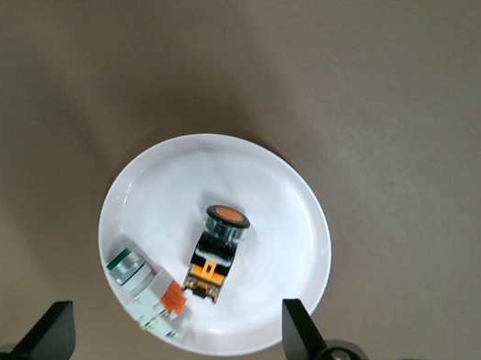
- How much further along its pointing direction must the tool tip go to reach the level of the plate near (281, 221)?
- About 0.107 m.
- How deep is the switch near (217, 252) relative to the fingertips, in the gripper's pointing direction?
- About 0.089 m.
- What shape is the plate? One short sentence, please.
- The plate is round.
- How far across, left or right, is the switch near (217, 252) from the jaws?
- Right by 0.023 m.
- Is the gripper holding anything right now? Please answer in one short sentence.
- No, the gripper's jaws are open and not holding anything.
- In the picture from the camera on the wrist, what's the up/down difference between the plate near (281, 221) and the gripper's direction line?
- Up by 0.013 m.
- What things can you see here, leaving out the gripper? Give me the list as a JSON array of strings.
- ["white plate", "push-button switch with an orange top", "push-button switch with a green top"]
